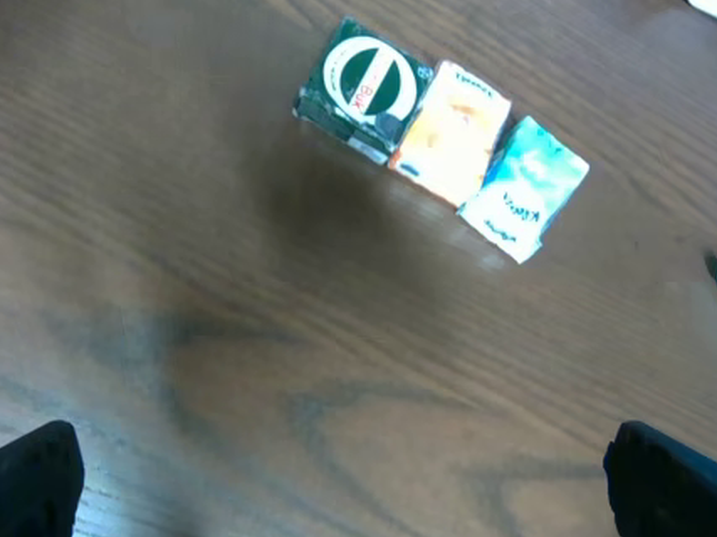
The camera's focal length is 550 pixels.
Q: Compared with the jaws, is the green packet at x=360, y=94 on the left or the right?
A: right
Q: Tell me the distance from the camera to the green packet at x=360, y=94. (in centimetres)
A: 30.4
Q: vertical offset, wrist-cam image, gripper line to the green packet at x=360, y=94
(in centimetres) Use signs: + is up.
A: +2.3
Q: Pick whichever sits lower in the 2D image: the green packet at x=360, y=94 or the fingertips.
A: the fingertips
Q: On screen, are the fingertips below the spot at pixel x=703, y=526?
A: no
